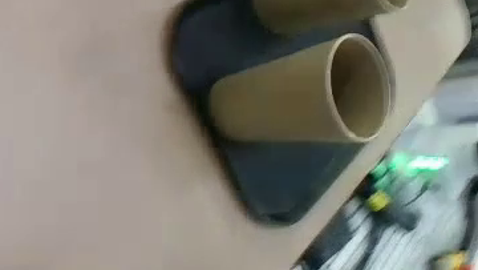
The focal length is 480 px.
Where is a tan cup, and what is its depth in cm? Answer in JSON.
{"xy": [323, 93], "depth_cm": 34.4}
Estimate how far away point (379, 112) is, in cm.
39.6
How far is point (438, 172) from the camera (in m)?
0.91
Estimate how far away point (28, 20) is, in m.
0.33
